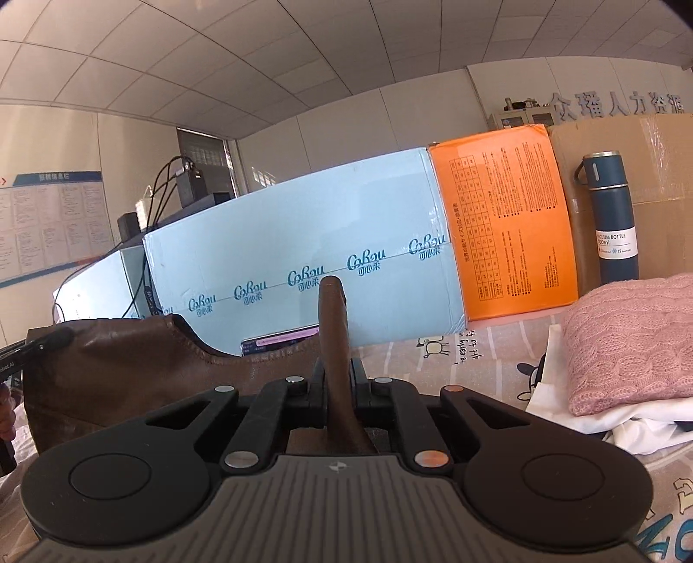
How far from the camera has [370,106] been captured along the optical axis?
3681mm

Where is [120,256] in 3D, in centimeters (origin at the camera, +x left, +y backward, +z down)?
(39.9, -50.4, -5.9)

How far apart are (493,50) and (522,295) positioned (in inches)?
155.90

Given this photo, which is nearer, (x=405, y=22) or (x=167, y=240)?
(x=167, y=240)

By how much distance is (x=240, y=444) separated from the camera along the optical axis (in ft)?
0.201

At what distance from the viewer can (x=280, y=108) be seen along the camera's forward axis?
11.955ft

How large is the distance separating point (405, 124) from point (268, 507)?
4.231 meters

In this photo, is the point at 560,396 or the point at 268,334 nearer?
the point at 560,396

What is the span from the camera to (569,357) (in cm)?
20.8

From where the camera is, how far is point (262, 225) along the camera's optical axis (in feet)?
1.469

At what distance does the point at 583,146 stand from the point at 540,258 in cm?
19.5

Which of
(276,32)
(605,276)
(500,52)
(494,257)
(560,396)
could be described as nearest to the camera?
(560,396)

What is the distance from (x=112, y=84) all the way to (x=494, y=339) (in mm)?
3028

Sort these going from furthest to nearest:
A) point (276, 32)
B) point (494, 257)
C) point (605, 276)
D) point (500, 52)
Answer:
point (500, 52) > point (276, 32) > point (494, 257) > point (605, 276)

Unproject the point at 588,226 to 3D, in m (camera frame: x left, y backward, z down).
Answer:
(-0.385, -0.371, -0.094)

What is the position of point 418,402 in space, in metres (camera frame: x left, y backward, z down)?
(-0.022, -0.080, 0.030)

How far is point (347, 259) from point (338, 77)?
11.787 ft

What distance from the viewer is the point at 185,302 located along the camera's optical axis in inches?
18.99

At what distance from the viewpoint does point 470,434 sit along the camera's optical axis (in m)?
0.063

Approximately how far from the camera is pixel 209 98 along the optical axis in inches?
109.91

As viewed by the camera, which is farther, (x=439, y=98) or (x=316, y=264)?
(x=439, y=98)

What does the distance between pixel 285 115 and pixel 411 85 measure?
1.738m

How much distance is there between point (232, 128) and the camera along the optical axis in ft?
12.579
